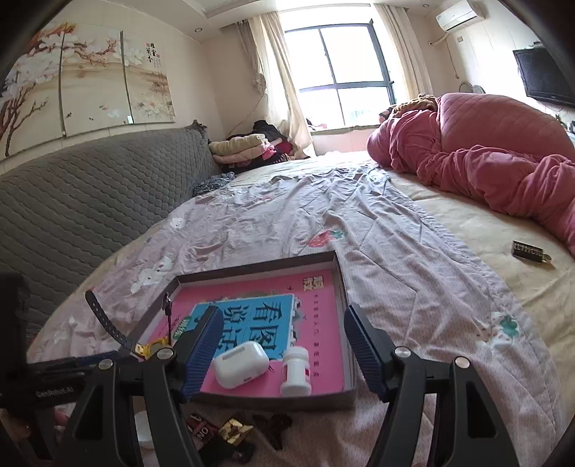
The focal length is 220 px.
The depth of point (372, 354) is 8 cm.
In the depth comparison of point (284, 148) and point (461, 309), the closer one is point (461, 309).
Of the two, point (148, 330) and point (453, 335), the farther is point (148, 330).
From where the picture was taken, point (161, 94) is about 134 cm away.
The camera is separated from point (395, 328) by 22 cm.
